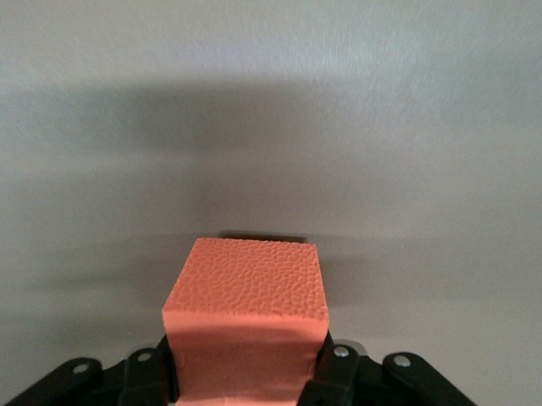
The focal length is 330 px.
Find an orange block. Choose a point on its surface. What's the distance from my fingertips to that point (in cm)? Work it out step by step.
Where the fingertips would meet: pixel (251, 323), depth: about 16.4 cm
Orange block: pixel (246, 315), depth: about 11.4 cm
Forward = object depth - fingertip depth = 11.4 - 16.4 = -5.0 cm
Right of the fingertips: about 0.1 cm
Down from the fingertips: about -2.1 cm
Total distance = sqrt(forward^2 + right^2 + down^2) = sqrt((-5.0)^2 + 0.1^2 + (-2.1)^2) = 5.4 cm
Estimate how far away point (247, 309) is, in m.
0.116
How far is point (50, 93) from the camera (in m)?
0.149
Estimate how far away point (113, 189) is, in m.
0.163
